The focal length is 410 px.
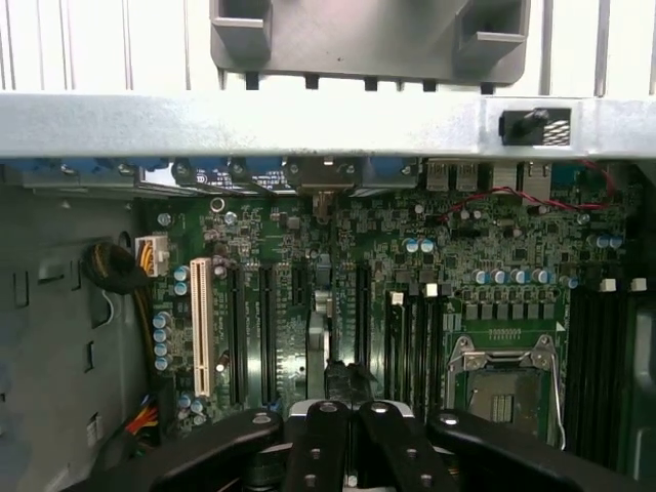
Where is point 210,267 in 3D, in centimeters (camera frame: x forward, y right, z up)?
(25.3, -7.3, -1.0)

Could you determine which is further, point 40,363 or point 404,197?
point 404,197

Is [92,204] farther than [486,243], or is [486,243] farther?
[486,243]

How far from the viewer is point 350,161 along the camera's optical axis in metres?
0.146

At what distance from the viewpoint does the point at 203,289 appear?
0.810ft

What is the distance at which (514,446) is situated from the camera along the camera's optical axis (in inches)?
3.46

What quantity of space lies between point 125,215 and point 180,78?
0.102 m

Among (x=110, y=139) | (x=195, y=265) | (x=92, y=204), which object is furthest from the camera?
(x=195, y=265)

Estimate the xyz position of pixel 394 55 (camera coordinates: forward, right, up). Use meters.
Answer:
(0.265, 0.044, 0.129)

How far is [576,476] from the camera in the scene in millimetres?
76

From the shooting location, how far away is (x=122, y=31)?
0.873ft

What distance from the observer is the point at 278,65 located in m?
0.263

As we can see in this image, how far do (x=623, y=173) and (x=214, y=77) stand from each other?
26.4cm

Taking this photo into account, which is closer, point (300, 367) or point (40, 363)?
point (40, 363)

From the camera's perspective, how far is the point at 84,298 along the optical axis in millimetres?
197

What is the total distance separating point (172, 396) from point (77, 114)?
0.204m

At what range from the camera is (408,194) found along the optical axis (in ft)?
0.840

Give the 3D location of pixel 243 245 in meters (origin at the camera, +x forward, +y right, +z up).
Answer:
(0.257, -0.053, 0.003)

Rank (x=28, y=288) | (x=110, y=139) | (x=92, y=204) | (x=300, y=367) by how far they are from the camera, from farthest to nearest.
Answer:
(x=300, y=367) → (x=92, y=204) → (x=28, y=288) → (x=110, y=139)

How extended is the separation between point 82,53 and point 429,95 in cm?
26.5

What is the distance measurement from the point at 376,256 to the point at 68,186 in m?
0.173

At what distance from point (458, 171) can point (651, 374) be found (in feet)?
0.618

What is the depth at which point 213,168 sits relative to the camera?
14.1 cm
